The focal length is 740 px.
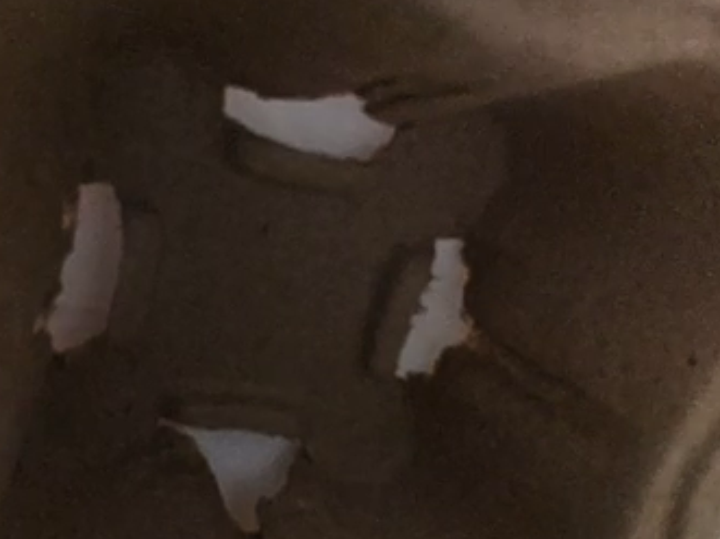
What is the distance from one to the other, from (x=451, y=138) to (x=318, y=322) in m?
0.032

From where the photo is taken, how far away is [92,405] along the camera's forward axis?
9.9cm

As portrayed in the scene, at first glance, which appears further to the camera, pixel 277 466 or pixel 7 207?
pixel 277 466

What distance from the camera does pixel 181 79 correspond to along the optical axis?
0.093 m

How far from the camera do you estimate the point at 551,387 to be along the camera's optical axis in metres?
0.103

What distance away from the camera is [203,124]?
95mm

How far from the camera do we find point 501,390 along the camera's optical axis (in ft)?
0.349

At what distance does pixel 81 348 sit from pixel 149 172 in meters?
0.027

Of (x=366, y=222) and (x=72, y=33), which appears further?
(x=366, y=222)

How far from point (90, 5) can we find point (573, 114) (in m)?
0.065

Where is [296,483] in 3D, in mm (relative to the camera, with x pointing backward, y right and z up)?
(-108, -9, -32)

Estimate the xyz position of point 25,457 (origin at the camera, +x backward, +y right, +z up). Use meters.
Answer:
(-0.094, -0.047, -0.026)

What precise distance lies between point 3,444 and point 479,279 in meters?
0.072

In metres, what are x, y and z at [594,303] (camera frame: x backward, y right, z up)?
(-0.100, 0.033, -0.004)

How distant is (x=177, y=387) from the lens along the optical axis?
10.2cm

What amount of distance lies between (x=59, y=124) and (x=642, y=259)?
8.0 centimetres

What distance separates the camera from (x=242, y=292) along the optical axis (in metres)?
0.102

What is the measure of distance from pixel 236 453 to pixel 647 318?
0.203 ft

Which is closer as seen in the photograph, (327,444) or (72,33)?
(72,33)

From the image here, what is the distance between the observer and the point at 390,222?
0.105 m

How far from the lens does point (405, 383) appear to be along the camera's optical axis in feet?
0.362
